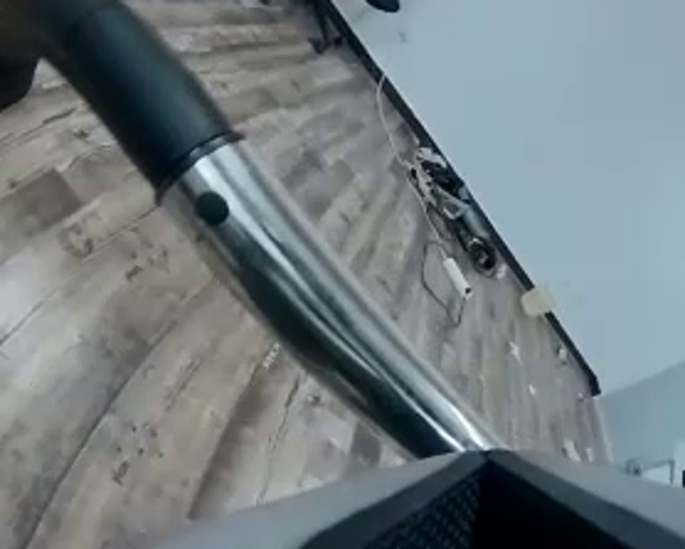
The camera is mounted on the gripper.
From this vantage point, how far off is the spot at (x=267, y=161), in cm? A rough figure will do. About 120 cm
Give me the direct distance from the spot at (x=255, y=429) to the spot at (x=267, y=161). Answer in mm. About 800 mm
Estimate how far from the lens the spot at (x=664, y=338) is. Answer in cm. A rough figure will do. About 258 cm
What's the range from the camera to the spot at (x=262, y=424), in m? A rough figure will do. About 0.79 m
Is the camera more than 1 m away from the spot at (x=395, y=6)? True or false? True
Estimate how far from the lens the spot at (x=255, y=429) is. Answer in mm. About 773 mm
